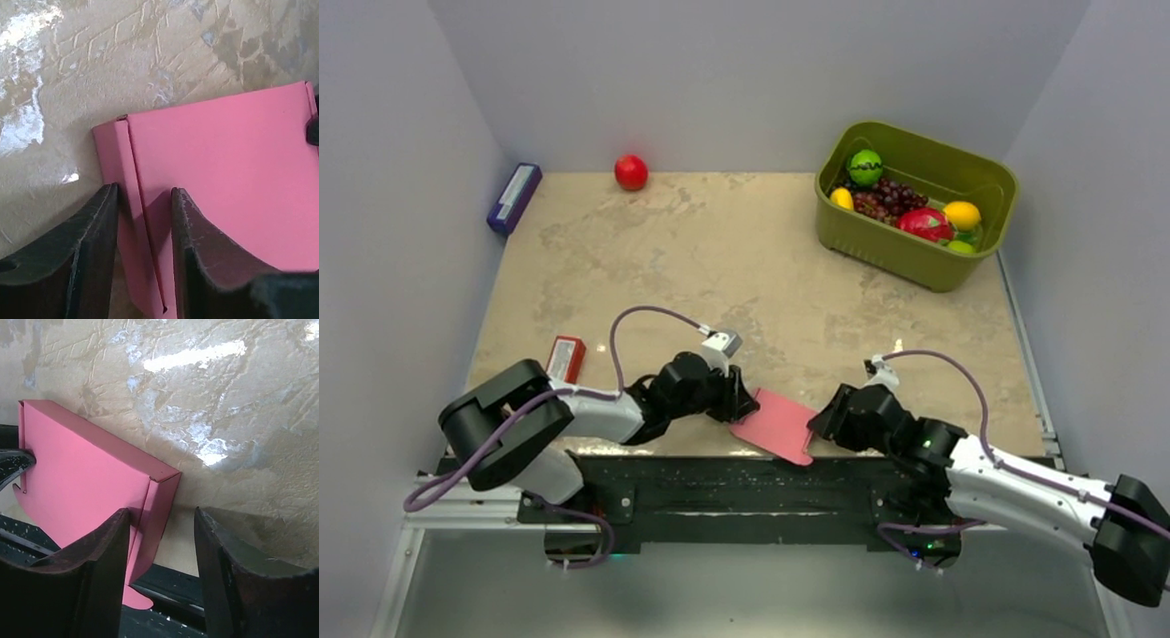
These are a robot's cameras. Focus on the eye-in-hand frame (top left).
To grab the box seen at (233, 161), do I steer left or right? right
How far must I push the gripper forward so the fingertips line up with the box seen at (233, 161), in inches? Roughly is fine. 1
